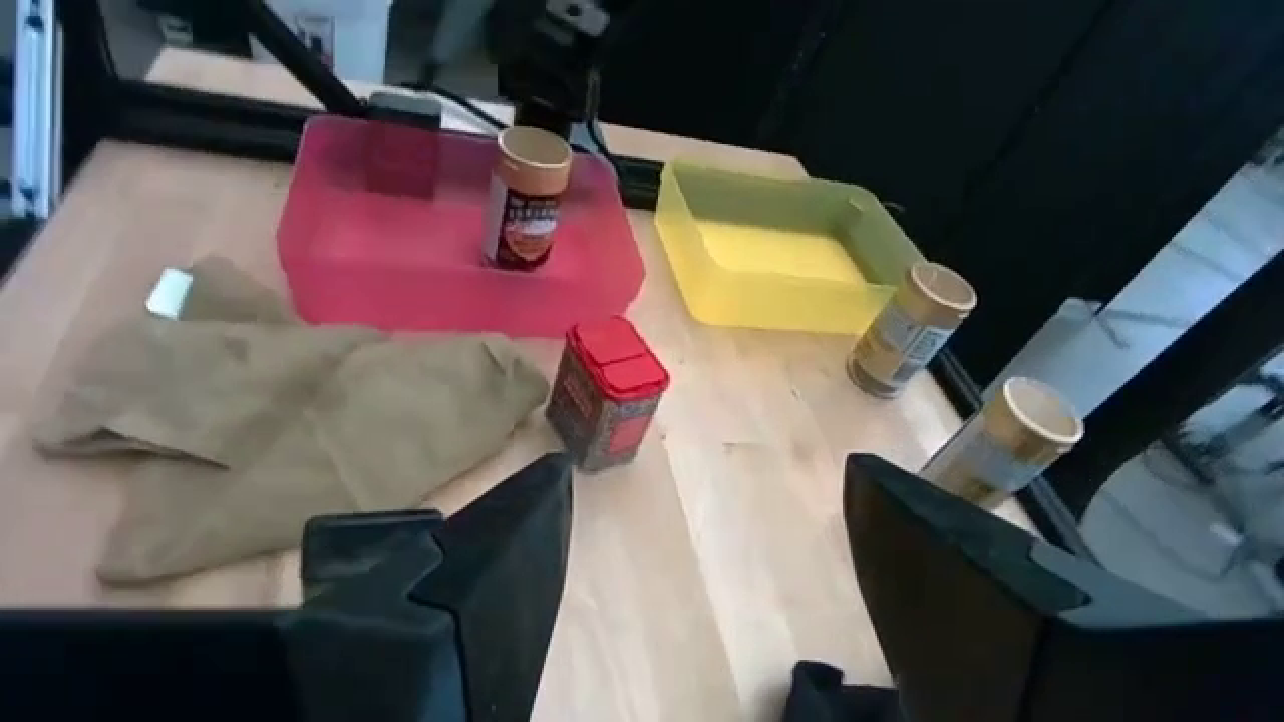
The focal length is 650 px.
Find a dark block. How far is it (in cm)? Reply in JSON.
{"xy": [404, 157], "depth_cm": 56.0}
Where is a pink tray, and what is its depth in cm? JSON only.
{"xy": [452, 249], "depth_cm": 55.5}
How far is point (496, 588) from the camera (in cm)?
6.8
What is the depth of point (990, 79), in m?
1.337
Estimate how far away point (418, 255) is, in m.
0.535
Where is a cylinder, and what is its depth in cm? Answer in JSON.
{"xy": [526, 201], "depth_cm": 49.4}
